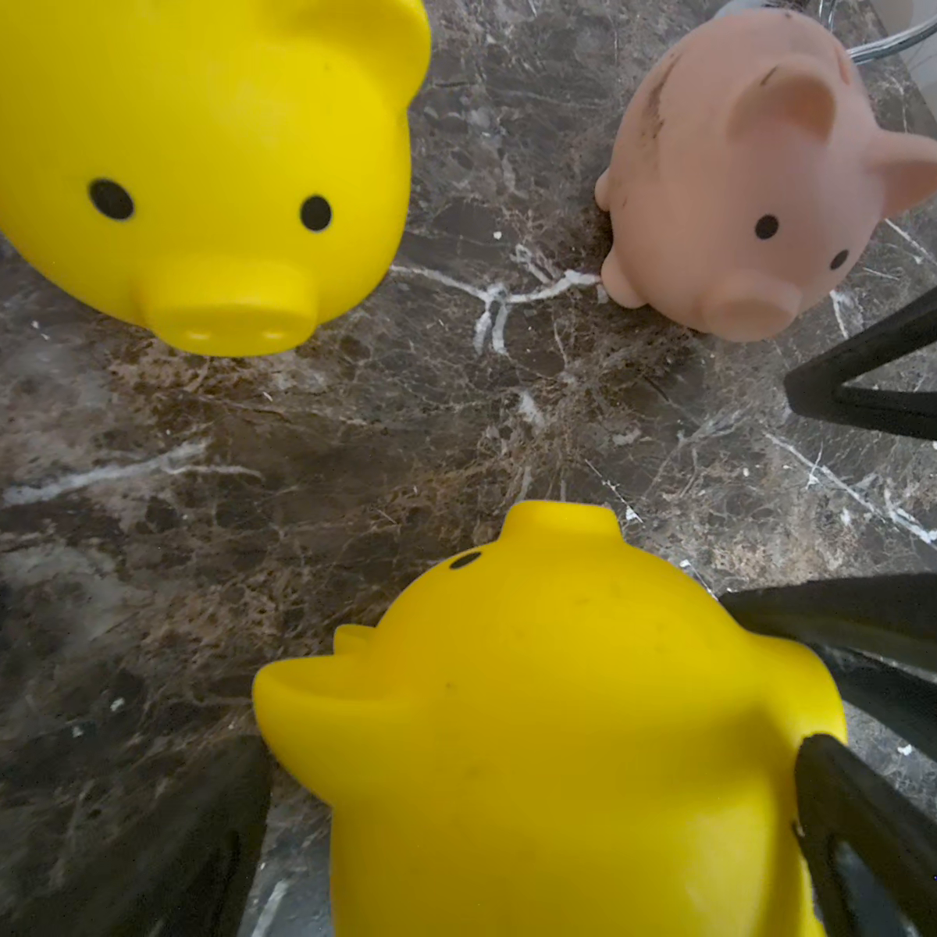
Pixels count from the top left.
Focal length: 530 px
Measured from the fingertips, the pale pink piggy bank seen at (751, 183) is 0.179 m away.
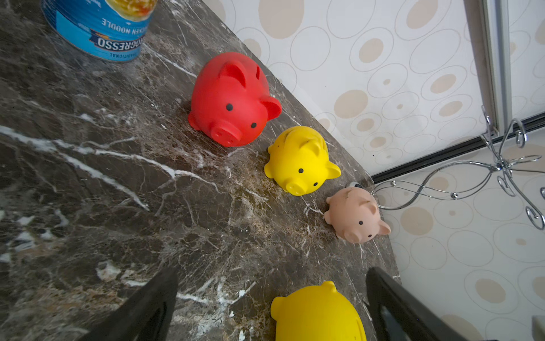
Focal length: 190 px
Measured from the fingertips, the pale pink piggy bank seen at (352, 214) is 0.334 m away.
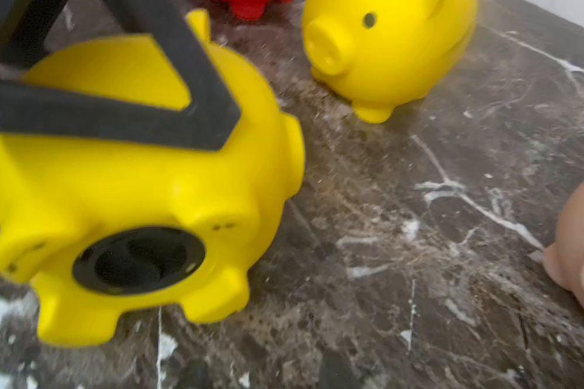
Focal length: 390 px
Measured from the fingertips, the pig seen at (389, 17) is 0.185 m away.
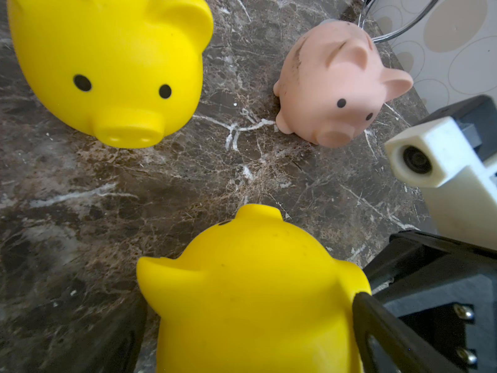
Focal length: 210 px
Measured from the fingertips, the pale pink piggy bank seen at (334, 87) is 0.173 m away.
